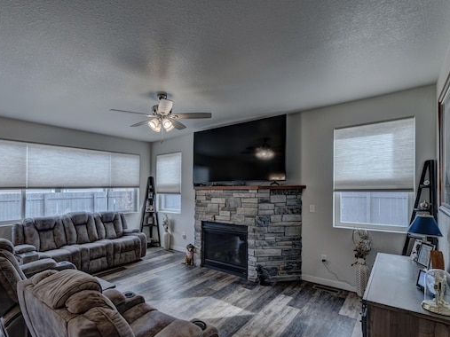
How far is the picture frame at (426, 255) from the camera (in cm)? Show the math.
Edges: (428, 241), (421, 266)
Physical span ~ 22.6 cm
Span in the image = sqrt((428 - 421)**2 + (266 - 241)**2) = 26 px
Focal length ~ 250 px
Distance = focal length * physical span / span in the image = 250 * 22.6 / 26 = 217.3 cm
